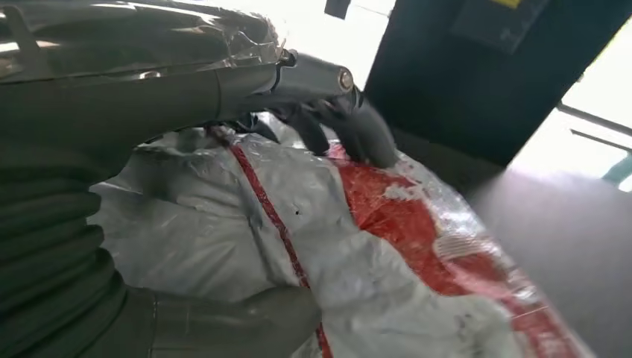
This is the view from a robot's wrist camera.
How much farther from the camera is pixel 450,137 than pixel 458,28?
I'd say 5.7cm.
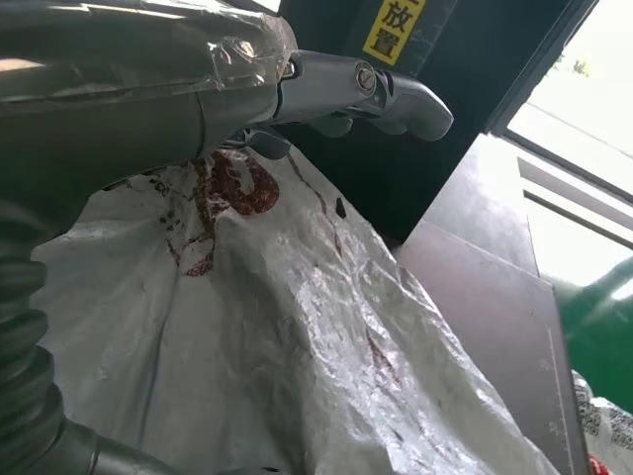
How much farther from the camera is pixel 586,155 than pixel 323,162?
I'd say 233.4cm.
